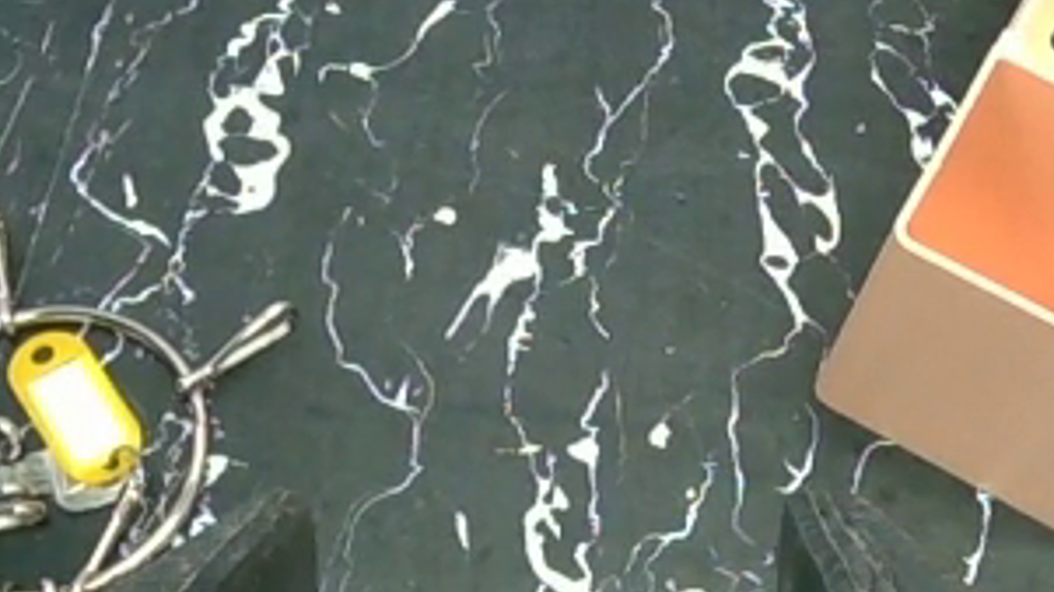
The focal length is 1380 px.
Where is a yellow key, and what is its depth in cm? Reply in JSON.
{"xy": [92, 432], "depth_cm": 35.8}
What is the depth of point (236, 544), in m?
0.130
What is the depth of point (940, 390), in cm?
34.8
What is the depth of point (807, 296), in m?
0.399
